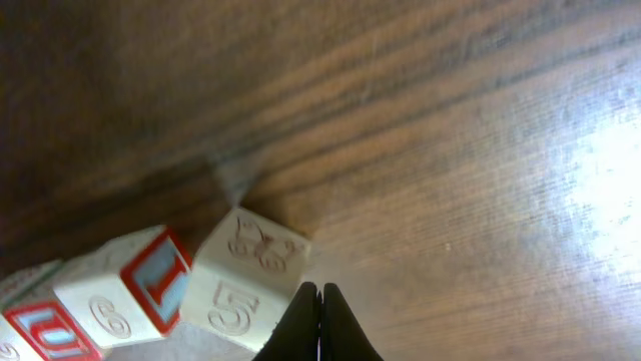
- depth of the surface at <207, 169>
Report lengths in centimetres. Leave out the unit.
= 11.4
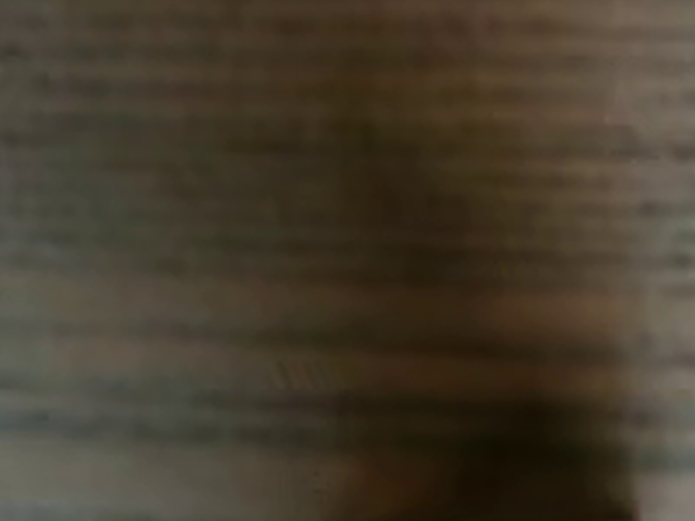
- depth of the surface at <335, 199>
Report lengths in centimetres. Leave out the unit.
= 8.3
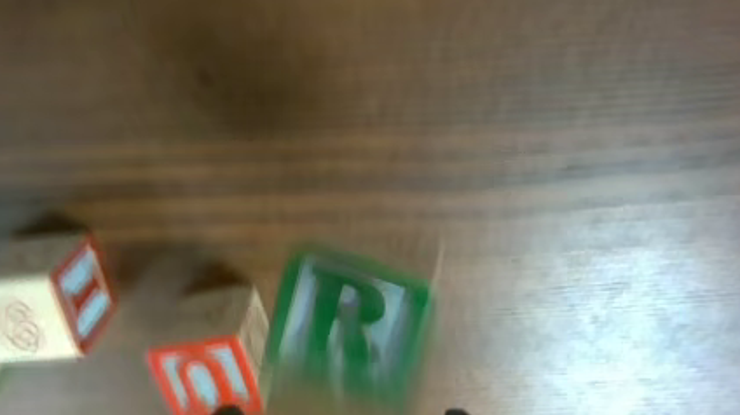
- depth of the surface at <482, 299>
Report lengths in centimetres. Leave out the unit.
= 19.7
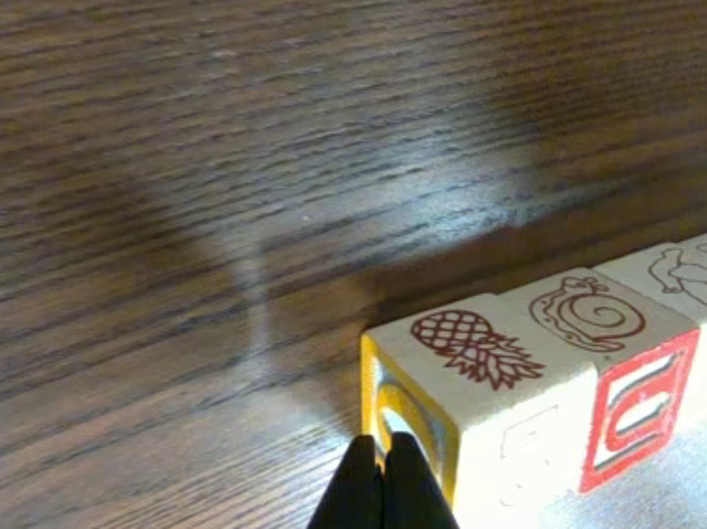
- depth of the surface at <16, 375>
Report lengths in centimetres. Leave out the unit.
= 8.7
